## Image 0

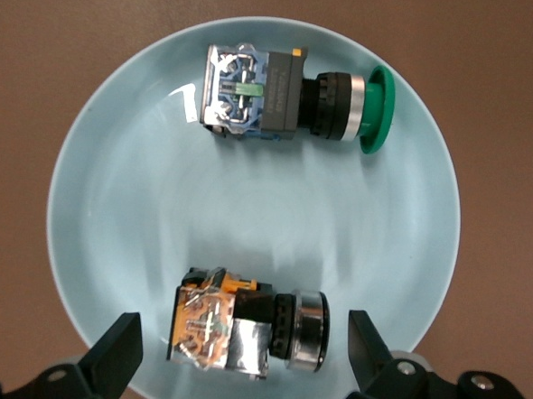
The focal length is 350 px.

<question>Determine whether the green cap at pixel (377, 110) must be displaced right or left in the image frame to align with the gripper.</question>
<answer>left</answer>
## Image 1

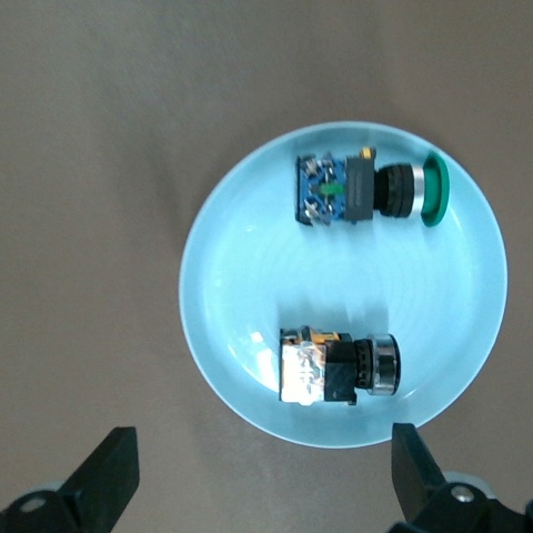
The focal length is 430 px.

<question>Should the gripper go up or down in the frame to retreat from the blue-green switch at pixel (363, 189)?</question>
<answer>down</answer>
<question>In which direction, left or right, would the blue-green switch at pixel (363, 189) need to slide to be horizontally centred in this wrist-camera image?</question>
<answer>left</answer>
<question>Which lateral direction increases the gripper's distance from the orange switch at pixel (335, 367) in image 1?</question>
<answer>left</answer>
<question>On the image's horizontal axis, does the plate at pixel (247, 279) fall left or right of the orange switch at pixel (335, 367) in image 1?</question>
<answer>left</answer>
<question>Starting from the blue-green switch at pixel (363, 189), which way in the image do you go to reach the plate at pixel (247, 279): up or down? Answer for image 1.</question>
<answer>down</answer>
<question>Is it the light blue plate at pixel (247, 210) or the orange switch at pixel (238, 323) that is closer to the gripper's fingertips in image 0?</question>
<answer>orange switch</answer>
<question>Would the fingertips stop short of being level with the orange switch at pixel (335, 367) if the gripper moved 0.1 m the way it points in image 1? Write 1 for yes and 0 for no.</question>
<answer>0</answer>
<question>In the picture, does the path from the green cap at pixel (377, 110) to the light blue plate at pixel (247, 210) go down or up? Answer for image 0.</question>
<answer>down</answer>
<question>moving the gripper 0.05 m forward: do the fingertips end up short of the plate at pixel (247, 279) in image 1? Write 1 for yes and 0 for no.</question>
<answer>1</answer>
